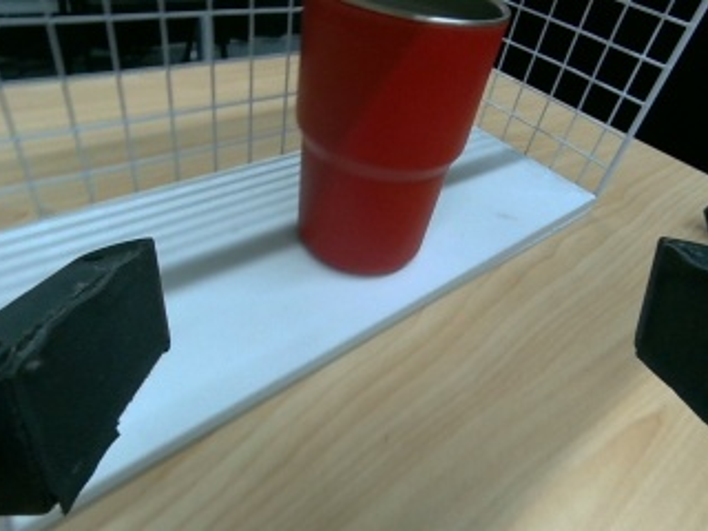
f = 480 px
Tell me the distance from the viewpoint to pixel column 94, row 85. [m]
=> The z-distance from the camera to pixel column 94, row 85 is 0.411 m.
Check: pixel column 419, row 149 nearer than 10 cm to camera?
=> no
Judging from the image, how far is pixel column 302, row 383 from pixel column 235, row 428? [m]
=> Pixel column 302, row 383 and pixel column 235, row 428 sit about 0.036 m from each other.
